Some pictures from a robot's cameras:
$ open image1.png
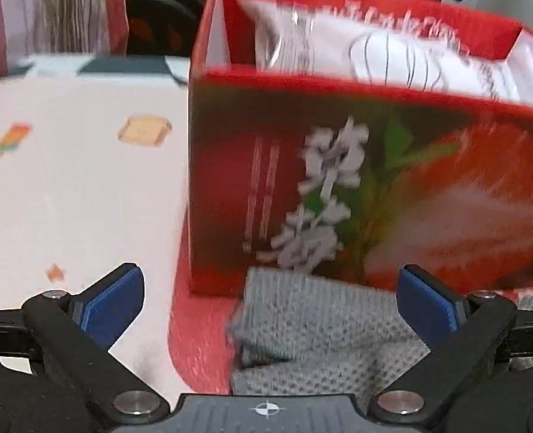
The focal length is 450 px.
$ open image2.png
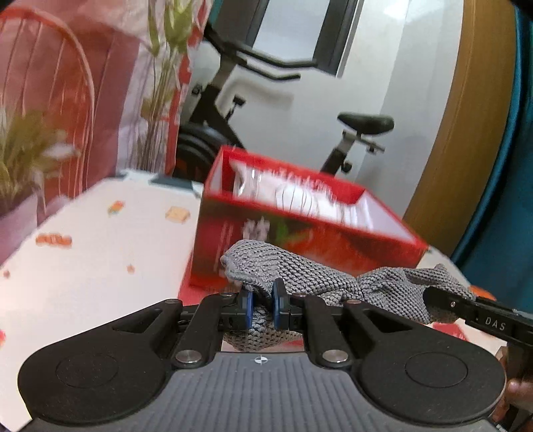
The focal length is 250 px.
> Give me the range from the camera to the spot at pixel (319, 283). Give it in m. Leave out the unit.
0.145
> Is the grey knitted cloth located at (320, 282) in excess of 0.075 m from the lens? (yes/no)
Yes
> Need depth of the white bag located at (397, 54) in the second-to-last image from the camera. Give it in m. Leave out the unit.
0.304
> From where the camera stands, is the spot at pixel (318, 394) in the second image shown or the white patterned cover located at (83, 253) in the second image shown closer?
spot at pixel (318, 394) in the second image shown
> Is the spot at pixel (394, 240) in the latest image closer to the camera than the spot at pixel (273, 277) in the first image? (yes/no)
No
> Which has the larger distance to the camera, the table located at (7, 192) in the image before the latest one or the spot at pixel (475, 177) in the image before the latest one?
table located at (7, 192) in the image before the latest one
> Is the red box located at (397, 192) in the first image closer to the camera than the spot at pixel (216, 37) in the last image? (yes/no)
Yes
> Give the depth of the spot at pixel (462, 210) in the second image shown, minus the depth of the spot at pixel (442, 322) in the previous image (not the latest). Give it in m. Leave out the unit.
0.613
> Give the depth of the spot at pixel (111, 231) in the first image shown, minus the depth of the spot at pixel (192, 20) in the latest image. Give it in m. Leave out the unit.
-0.262
